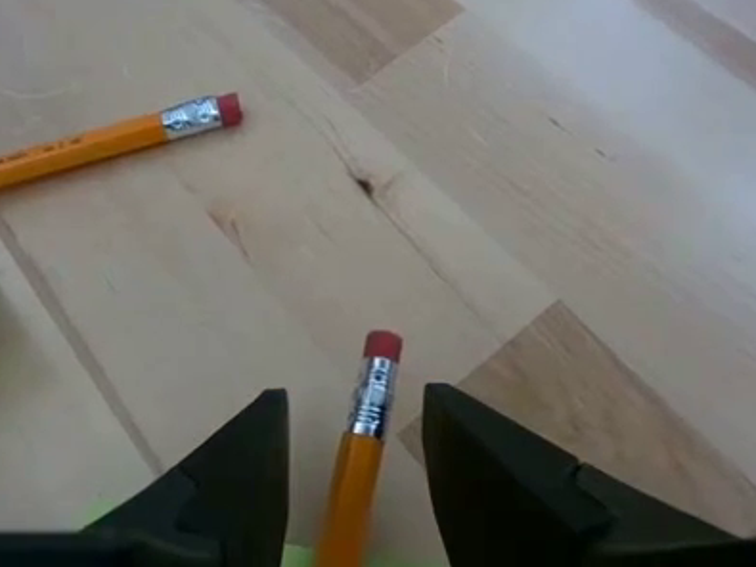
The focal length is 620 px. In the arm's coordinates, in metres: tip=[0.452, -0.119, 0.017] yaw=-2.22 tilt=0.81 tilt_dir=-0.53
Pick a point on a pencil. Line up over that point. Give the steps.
Pencil: at (355, 474)
Spot straight below the gripper: (361, 417)
Offset right in the picture ≈ -0.001 m
Offset up in the picture ≈ -0.010 m
Picture right, in the arm's axes = (cos(yaw), sin(yaw)) = (cos(-2.22), sin(-2.22)) = (-0.605, -0.797)
Picture up, in the arm's axes = (-sin(yaw), cos(yaw)) = (0.797, -0.605)
Move = offset right · picture right + offset up · picture up = -0.001 · (-0.605, -0.797) + (-0.010) · (0.797, -0.605) = (-0.007, 0.007) m
New position = tip + move = (0.452, -0.119) + (-0.007, 0.007) = (0.445, -0.112) m
Distance to move = √((-0.007)² + 0.007²) = 0.010 m
Lined up already (within 0.02 m)? 0.010 < 0.02, so yes
